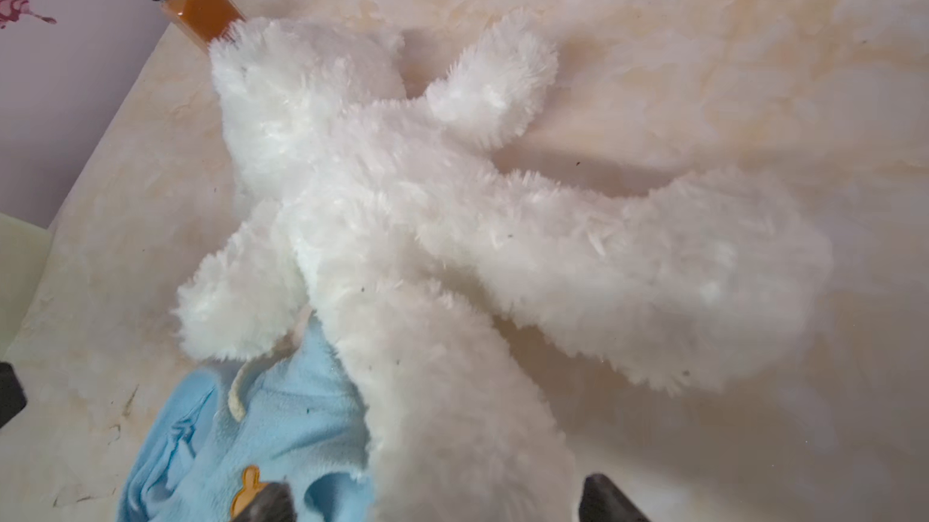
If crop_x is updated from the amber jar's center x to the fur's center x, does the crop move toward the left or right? right
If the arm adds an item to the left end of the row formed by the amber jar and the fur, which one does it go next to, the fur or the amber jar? the amber jar
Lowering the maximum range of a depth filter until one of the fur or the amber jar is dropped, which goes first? the amber jar
